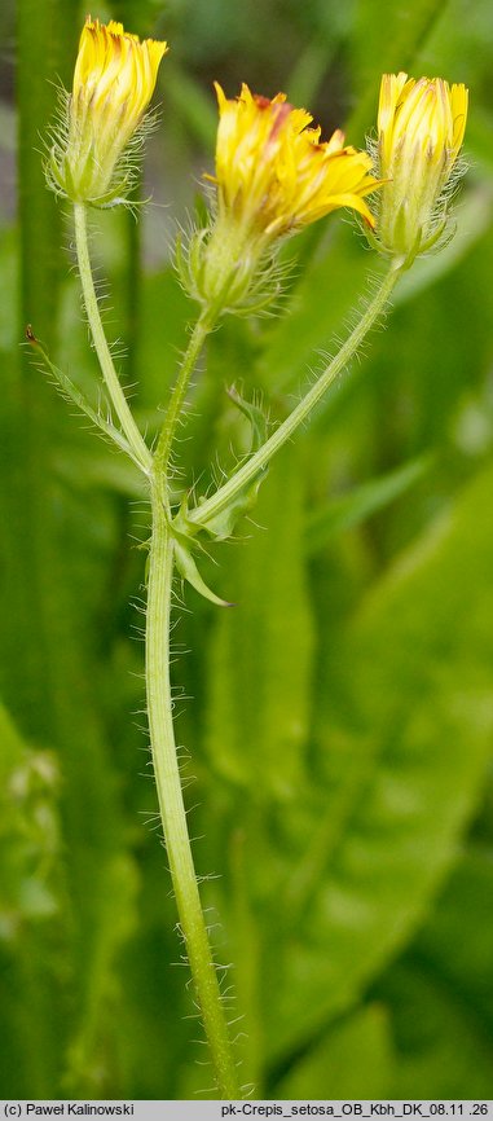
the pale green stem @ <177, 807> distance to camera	0.133 m
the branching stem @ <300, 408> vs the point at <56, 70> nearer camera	the branching stem @ <300, 408>
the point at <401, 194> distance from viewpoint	0.146 m
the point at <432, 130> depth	0.143 m
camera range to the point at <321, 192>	0.137 m
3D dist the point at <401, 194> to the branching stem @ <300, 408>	0.021 m
